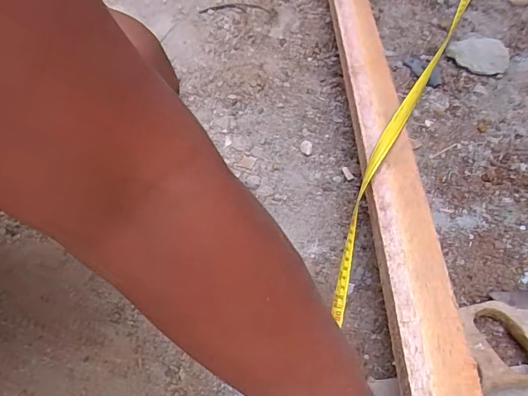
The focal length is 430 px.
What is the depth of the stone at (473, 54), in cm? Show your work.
Edge pixels: (445, 51), (509, 59)
Actual span ≈ 10.6 cm
Apparent span = sqrt((509 - 445)^2 + (59 - 51)^2) = 64 px
Distance = focal length * actual span / apparent span = 430 * 10.6 / 64 = 71.2 cm
